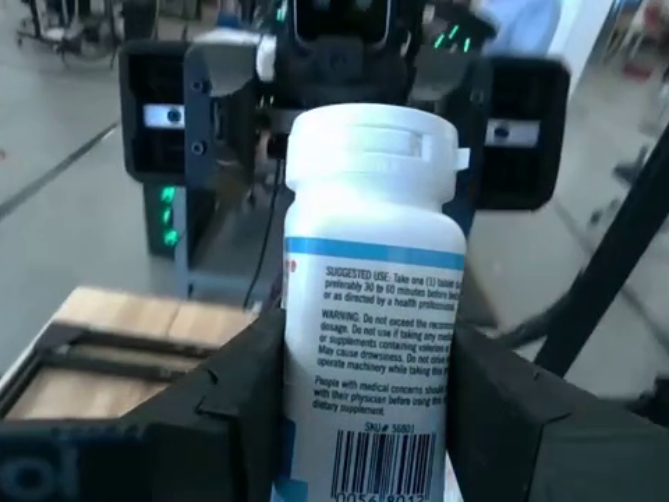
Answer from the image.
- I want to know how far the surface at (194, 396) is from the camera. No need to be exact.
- Around 6 cm
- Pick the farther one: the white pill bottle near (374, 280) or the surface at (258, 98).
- The surface at (258, 98)
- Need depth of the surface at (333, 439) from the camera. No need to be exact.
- Around 9 cm
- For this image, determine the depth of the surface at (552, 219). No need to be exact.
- Around 321 cm
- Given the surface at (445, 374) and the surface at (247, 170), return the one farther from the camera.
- The surface at (247, 170)
